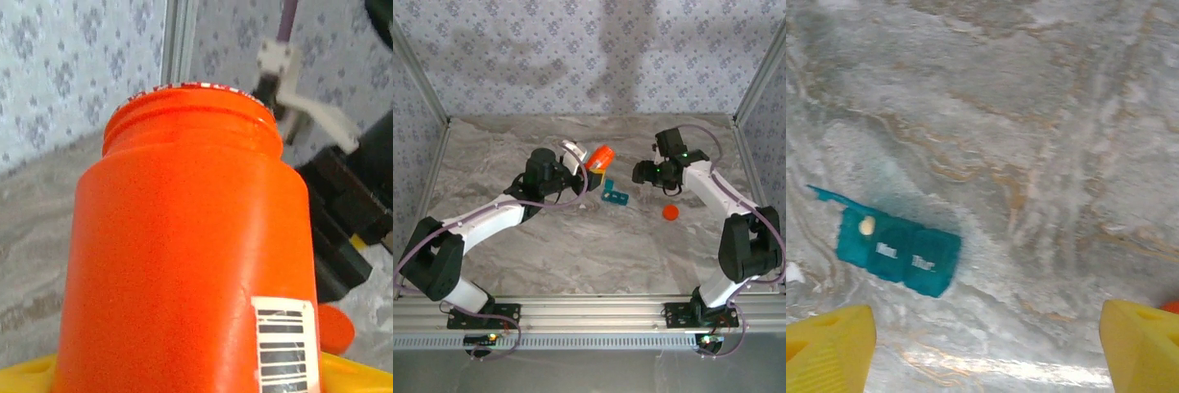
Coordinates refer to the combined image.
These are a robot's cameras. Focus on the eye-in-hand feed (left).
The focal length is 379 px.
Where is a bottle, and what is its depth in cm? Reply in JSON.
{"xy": [186, 269], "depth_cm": 5.8}
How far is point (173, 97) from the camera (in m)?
0.07
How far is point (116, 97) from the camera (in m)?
0.67
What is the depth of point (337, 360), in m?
0.08
